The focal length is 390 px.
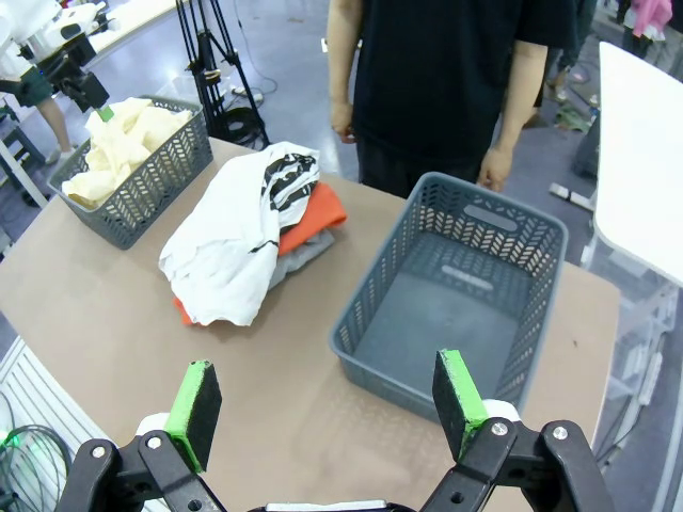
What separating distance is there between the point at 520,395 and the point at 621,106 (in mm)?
1015

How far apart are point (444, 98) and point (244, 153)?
424mm

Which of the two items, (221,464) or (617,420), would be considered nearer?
(221,464)

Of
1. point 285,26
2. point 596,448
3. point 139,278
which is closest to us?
point 139,278

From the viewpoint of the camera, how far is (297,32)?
2.981 metres

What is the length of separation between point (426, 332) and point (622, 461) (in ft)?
4.361

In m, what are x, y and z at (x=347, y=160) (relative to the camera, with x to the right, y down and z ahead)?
(0.030, -0.549, 2.001)

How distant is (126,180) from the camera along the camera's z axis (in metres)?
0.579

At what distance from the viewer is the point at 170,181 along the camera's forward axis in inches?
26.92

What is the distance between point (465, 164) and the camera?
0.868m

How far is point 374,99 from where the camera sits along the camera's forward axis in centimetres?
80.6

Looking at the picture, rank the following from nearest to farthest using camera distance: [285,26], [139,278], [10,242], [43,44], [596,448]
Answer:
[43,44] → [139,278] → [596,448] → [10,242] → [285,26]

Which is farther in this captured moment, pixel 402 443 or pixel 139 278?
pixel 139 278

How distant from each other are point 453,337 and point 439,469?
18.7cm

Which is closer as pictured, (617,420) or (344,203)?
(344,203)

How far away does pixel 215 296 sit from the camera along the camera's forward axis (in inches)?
19.75

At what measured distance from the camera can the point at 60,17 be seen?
1.207 feet

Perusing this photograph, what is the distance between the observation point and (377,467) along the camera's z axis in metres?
0.446

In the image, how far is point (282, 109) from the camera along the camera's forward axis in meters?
2.303

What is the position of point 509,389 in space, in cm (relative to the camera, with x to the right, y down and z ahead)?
(20.4, 15.2, 42.8)

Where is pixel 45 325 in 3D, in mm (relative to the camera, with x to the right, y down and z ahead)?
(-556, 114, 575)

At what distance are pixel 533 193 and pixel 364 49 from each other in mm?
1442

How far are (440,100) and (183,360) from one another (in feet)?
2.192
